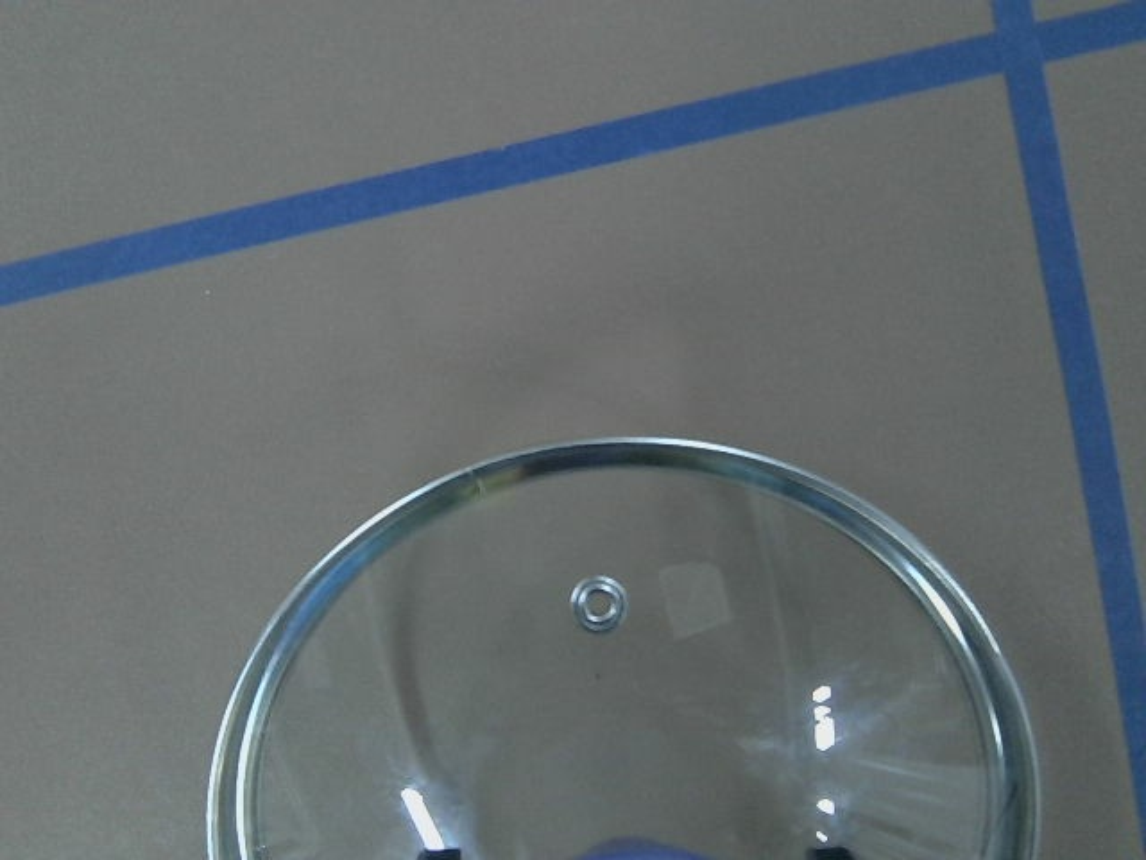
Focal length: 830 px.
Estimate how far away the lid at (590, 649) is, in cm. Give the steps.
True span ≈ 16.9 cm
Edges: (255, 649), (996, 649)
Span in pixels = 996 - 255 = 741 px
Distance from the camera = focal length * true span / span in pixels = 830 * 16.9 / 741 = 18.9 cm
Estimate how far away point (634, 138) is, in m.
0.21
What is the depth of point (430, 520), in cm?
20.5
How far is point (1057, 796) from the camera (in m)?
0.22
